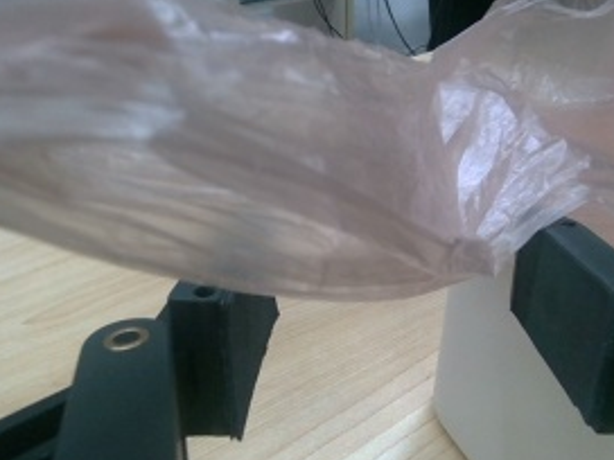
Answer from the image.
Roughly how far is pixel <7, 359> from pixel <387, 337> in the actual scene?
22.3 cm
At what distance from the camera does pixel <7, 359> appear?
29.9 cm
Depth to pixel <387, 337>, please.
29.6 cm
